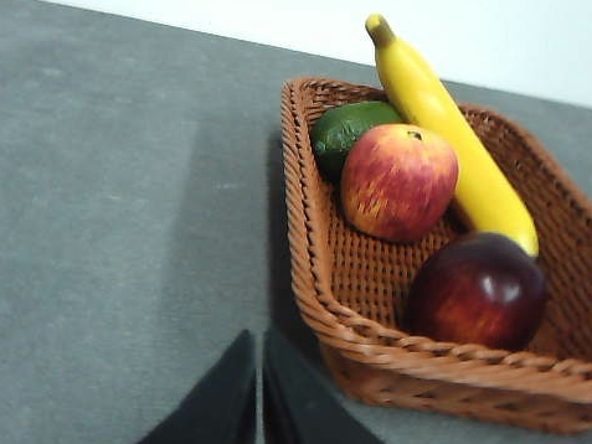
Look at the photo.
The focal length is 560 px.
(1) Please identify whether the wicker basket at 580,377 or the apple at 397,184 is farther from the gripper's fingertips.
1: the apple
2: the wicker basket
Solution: 1
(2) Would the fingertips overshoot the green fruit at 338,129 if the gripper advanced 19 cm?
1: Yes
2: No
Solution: 2
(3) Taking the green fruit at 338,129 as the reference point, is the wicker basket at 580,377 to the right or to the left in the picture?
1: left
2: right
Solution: 2
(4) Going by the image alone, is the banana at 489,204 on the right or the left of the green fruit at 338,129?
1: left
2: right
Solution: 2
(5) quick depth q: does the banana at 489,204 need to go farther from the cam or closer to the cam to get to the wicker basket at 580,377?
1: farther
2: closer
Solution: 2
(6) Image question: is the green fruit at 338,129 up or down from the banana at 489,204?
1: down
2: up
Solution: 2
